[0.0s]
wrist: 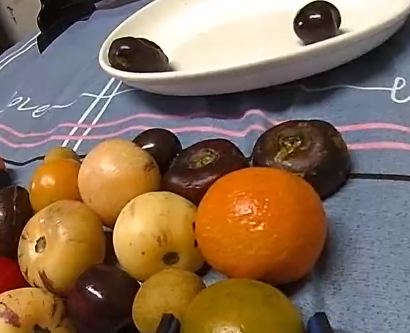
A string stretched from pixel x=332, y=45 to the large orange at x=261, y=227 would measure 4.9 inches.
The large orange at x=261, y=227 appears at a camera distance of 4.7 inches.
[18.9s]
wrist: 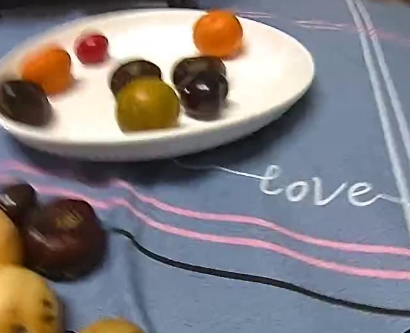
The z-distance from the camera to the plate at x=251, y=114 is 8.4 inches.
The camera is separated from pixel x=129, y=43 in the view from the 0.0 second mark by 10.4 inches.
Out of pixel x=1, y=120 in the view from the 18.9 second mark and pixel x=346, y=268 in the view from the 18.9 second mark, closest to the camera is pixel x=346, y=268 in the view from the 18.9 second mark.
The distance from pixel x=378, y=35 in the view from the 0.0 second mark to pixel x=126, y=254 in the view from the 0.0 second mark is 7.1 inches.
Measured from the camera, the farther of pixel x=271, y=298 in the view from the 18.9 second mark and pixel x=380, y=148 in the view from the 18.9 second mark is pixel x=380, y=148 in the view from the 18.9 second mark.
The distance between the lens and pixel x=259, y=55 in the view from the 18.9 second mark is 13.5 inches.
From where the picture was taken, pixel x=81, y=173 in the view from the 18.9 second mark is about 9.1 inches away.
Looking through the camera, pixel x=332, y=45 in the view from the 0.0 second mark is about 7.7 inches away.
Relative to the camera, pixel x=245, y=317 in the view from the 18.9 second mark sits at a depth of 5.9 inches.
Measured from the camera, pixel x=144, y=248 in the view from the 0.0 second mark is 5.6 inches away.
